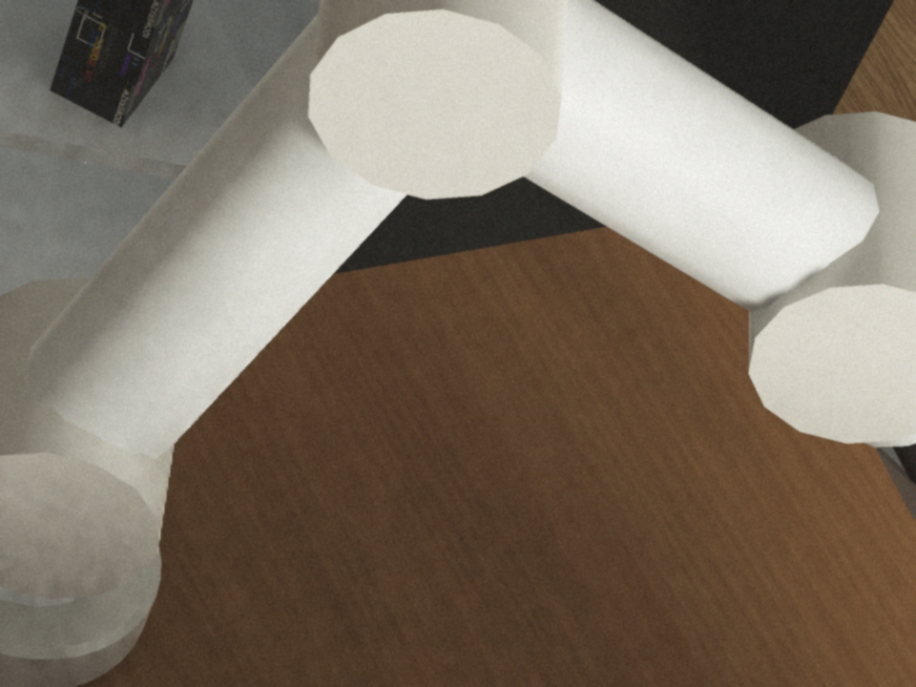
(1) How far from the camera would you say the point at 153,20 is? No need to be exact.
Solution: The camera is 262 centimetres from the point at 153,20.
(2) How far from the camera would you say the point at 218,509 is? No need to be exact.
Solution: The camera is 181 centimetres from the point at 218,509.
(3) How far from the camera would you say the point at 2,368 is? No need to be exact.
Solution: The camera is 163 centimetres from the point at 2,368.
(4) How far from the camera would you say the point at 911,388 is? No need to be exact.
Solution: The camera is 157 centimetres from the point at 911,388.
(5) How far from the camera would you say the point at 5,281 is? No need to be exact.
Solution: The camera is 285 centimetres from the point at 5,281.
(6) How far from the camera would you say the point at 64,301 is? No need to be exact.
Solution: The camera is 165 centimetres from the point at 64,301.
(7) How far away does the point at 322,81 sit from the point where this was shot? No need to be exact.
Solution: Roughly 141 centimetres from the viewpoint.
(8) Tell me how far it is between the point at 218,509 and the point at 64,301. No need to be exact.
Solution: Approximately 20 centimetres.
